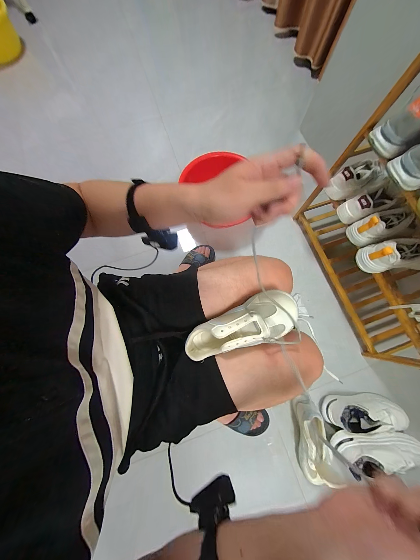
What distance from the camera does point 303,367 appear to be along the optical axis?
0.366 metres

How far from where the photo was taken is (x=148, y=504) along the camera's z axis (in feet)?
2.017

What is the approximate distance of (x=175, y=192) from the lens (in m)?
0.245

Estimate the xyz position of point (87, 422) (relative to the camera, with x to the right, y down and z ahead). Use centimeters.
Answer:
(-15.5, 18.0, 23.1)

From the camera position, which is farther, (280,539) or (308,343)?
(308,343)

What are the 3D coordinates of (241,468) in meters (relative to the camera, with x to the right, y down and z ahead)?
(0.114, 0.676, 0.657)

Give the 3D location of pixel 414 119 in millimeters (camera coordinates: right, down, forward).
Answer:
(448, -352, 401)

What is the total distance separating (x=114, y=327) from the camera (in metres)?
0.331

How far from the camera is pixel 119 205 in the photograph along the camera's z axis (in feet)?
0.987

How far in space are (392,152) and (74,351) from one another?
78.9 centimetres

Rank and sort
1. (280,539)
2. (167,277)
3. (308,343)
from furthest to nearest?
1. (167,277)
2. (308,343)
3. (280,539)

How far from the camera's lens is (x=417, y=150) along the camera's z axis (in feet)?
1.327

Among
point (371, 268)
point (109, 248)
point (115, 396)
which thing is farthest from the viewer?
point (109, 248)

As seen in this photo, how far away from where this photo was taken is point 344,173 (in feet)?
1.950

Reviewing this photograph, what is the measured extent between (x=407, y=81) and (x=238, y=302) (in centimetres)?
60.8

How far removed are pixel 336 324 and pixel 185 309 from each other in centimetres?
73.8

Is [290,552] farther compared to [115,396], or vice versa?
[115,396]

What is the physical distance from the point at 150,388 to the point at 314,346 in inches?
14.18

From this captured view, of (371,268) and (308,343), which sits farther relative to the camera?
(371,268)

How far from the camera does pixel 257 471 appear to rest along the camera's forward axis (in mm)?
640

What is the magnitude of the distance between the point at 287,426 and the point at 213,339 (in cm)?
59.2

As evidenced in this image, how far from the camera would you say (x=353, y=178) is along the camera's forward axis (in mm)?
596

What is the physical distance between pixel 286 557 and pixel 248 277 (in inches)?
14.58
